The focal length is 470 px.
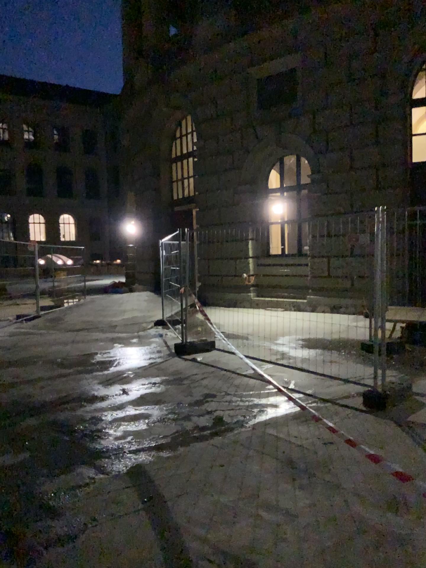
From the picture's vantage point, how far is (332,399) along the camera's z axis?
4.75 metres

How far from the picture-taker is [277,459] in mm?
3428

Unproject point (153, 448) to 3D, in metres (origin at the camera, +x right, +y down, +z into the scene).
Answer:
(-0.45, 1.31, 3.64)

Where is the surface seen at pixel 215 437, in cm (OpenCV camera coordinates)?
(3, 131, 387)

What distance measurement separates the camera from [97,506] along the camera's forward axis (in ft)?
9.16

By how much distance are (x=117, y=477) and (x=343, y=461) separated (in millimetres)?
1588

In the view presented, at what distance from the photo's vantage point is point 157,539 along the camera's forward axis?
2.47 m

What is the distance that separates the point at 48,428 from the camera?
13.4 feet

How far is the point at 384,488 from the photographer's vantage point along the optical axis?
295 cm

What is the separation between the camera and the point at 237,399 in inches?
191

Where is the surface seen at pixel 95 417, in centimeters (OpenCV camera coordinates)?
(-107, 128, 434)

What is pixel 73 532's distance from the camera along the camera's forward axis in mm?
2525

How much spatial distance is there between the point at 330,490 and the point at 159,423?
1.73 metres

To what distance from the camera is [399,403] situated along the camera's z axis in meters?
4.52
